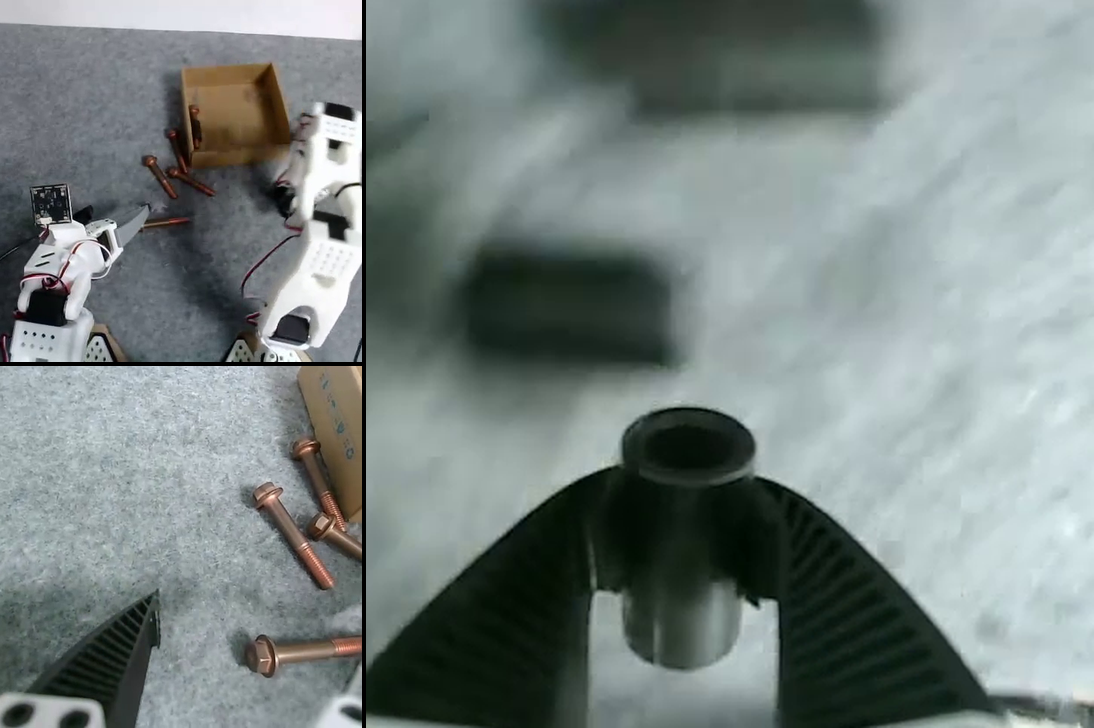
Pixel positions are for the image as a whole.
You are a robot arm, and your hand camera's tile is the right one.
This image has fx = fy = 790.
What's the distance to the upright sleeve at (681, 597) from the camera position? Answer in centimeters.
Roughly 11.4 centimeters.
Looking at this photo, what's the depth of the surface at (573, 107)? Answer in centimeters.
10.6 centimeters.
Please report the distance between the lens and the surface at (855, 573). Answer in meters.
It's roughly 0.103 meters from the lens.
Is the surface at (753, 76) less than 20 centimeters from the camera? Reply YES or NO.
YES
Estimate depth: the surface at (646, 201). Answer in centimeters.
Depth: 11.6 centimeters.
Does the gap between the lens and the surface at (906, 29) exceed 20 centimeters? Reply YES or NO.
NO
